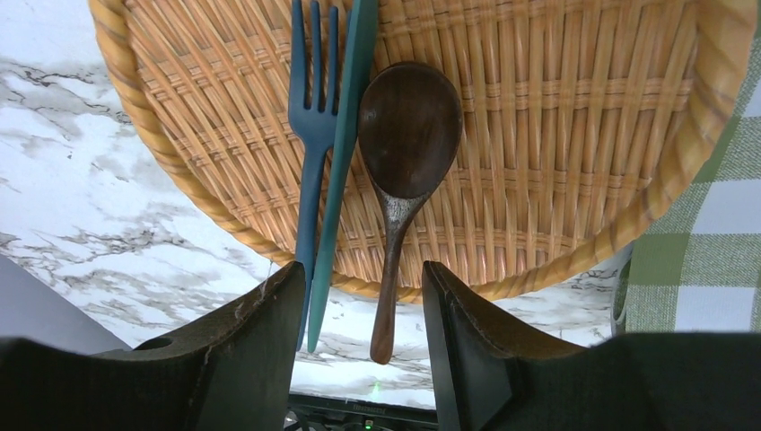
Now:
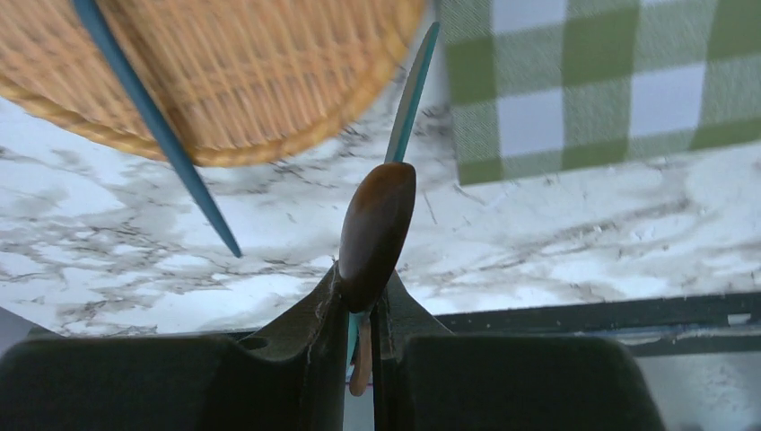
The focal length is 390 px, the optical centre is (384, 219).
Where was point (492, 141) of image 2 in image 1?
[665, 322]
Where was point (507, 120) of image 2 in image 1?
[686, 307]
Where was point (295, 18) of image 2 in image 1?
[505, 207]
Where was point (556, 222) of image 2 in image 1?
hidden
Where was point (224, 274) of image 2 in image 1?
[332, 355]
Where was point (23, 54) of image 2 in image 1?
[252, 202]
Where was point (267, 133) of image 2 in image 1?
hidden
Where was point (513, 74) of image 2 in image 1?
[703, 268]
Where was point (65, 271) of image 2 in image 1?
hidden
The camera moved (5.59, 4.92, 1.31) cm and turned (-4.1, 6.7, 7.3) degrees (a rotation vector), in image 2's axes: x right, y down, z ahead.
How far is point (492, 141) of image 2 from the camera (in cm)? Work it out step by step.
Match in image 1: (665, 322)
Lens distortion: small
Without the rotation = (665, 322) rotated by (4.1, -6.7, -7.3) degrees = (606, 256)
Parallax in y = 256 - 141 = 115 px
Pixels from centre = 256 - 219 = 37 px
Depth = (focal length × move down - pixels from centre × move ahead) / parallax = (390 × 4.92 - 37 × 1.31) / 115 = (1918.8 - 48.47) / 115 = 1870.33 / 115 = 16.3 cm
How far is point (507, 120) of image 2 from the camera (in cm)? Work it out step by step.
Match in image 1: (686, 307)
Lens distortion: small
Without the rotation = (686, 307) rotated by (4.1, -6.7, -7.3) degrees = (623, 240)
Parallax in y = 240 - 120 = 120 px
Pixels from centre = 240 - 219 = 21 px
Depth = (focal length × move down - pixels from centre × move ahead) / parallax = (390 × 4.92 - 21 × 1.31) / 120 = (1918.8 - 27.51) / 120 = 1891.29 / 120 = 15.8 cm
